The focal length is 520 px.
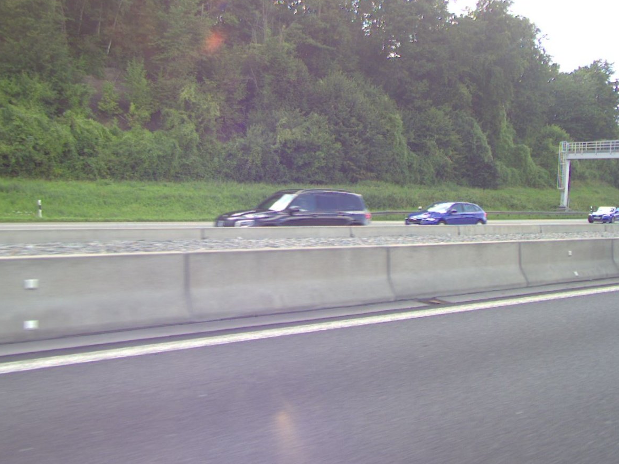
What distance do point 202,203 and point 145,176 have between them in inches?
385

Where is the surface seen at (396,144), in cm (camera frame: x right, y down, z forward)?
(1064, -1042, 6508)

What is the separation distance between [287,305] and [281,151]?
152 ft

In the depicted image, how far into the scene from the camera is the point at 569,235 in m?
14.0

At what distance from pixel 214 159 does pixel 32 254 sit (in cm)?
4291

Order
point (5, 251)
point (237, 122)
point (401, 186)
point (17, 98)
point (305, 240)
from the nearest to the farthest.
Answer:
point (5, 251) < point (305, 240) < point (17, 98) < point (401, 186) < point (237, 122)

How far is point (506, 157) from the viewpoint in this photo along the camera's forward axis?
8229cm

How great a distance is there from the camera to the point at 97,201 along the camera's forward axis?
3217cm

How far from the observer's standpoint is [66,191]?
31.9 m

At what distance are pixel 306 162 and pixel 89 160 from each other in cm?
2211

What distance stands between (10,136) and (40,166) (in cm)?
293

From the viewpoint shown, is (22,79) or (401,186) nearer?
(22,79)

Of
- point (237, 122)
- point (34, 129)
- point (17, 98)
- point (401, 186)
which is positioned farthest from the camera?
point (237, 122)

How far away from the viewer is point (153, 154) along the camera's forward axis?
43.7 metres

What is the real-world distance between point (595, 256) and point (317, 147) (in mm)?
42786

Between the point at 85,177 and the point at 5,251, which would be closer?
the point at 5,251

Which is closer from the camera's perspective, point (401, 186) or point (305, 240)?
point (305, 240)

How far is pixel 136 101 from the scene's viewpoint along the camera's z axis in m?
48.7

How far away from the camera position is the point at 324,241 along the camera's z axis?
9.58 meters

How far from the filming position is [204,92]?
56122 millimetres

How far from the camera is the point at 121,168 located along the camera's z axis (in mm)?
42291

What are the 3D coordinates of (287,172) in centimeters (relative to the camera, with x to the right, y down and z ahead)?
(-234, -582, 5242)

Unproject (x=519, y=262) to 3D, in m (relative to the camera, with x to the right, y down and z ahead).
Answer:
(4.11, 0.56, 10.78)
